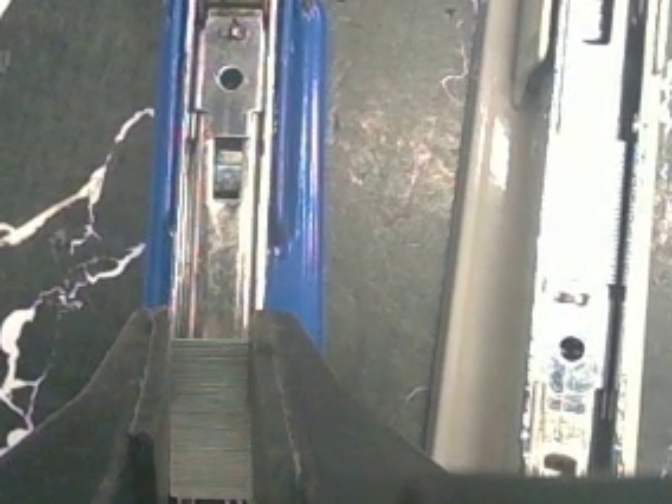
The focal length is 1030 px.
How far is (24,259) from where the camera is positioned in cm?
19.8

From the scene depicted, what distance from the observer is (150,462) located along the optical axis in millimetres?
97

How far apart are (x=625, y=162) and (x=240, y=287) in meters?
0.066

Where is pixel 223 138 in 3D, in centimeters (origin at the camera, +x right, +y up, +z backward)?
(-1.9, 1.9, -17.2)

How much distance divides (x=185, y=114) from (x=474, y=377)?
0.227ft

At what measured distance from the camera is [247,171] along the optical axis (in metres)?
0.171

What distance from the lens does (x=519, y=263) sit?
184 mm

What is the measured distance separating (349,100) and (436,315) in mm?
44

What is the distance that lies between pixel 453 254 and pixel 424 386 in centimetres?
2.6

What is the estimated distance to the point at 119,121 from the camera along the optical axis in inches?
7.85

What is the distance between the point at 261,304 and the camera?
17.0cm

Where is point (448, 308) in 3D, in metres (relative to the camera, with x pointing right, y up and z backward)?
(0.020, -0.010, -0.194)

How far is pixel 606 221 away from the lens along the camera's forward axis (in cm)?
17.1

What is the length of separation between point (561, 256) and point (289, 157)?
0.048 m

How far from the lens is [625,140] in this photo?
173 millimetres

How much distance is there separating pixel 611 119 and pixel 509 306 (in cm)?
3.7

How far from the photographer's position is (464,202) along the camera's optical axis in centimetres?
19.4

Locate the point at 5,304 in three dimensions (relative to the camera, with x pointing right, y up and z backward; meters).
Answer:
(-0.065, -0.010, -0.198)
